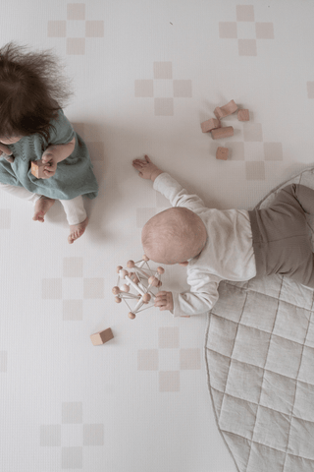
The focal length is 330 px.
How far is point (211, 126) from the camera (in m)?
1.062
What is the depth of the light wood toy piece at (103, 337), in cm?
98.4
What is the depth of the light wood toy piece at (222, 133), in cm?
106.1
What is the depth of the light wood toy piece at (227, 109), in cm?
107.1
